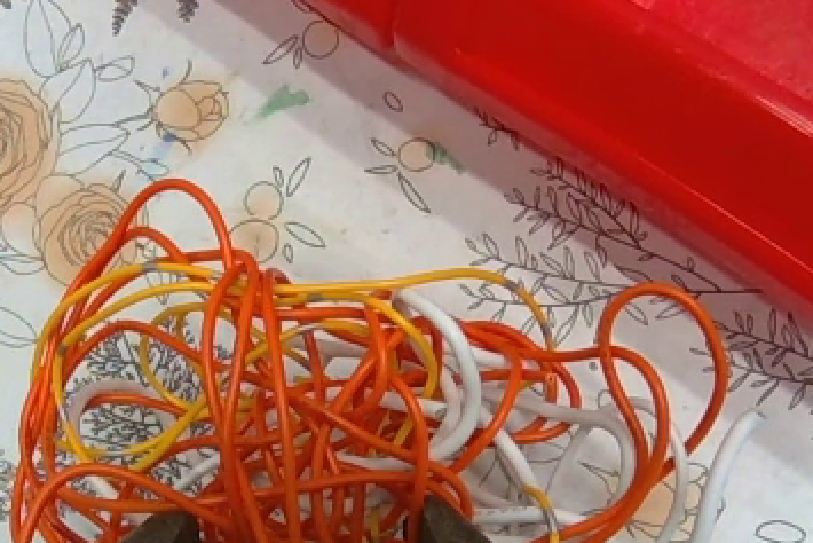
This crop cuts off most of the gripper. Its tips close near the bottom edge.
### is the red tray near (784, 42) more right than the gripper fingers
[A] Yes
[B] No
A

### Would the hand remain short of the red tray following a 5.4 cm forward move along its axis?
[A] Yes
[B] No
A

